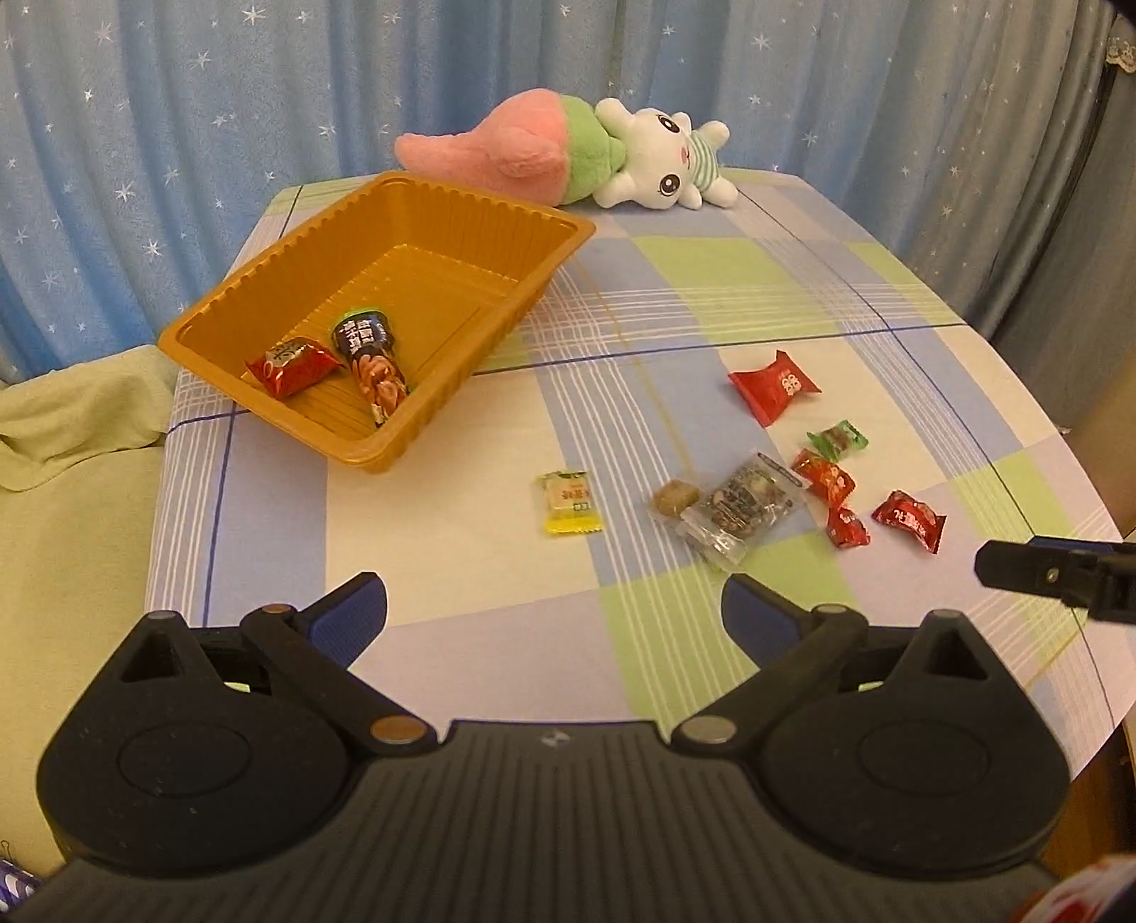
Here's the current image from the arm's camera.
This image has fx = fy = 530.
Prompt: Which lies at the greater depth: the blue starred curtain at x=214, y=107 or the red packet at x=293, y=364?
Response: blue starred curtain

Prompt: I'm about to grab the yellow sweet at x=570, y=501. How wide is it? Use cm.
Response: 2.7

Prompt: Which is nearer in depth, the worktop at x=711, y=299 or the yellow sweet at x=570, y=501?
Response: yellow sweet

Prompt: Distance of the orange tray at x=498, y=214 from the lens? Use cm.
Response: 40.6

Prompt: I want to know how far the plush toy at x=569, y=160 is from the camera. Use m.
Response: 0.468

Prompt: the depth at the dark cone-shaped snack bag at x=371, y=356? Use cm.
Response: 33.1

